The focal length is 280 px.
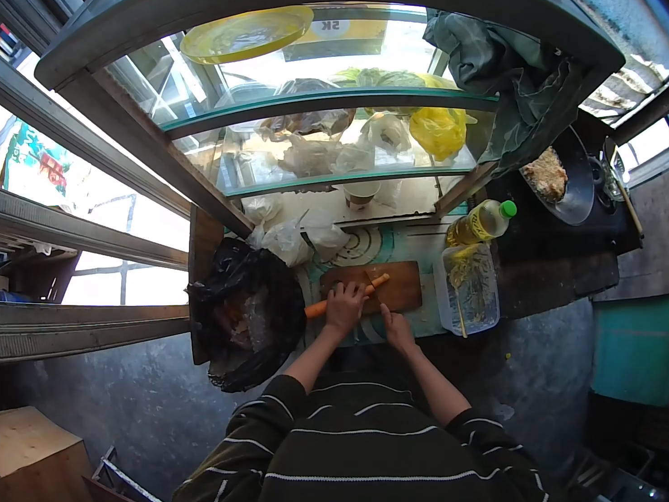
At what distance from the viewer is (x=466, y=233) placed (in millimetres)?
579

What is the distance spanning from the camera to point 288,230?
1.404 ft

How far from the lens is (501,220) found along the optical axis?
476 millimetres

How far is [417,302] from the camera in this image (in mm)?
629

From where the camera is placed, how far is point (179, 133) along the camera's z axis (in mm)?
246

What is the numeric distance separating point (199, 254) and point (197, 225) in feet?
0.20

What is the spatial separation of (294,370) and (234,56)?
46.9 cm

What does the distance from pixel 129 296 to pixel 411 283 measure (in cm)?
165.5

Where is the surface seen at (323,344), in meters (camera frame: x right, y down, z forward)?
(-0.020, 0.174, 0.496)

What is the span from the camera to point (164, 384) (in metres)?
1.27

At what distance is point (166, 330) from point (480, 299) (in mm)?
690

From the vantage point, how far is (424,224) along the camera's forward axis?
2.207 ft

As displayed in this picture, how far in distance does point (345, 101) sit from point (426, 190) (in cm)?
45.2

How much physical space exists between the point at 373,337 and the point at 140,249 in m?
0.53

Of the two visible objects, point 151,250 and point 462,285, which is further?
point 462,285

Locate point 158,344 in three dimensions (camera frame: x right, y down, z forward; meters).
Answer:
(-1.001, 0.537, 1.292)

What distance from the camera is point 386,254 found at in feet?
2.16

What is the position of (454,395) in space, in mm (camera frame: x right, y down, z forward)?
(199, 234, 379)

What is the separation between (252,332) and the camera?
1.615 feet
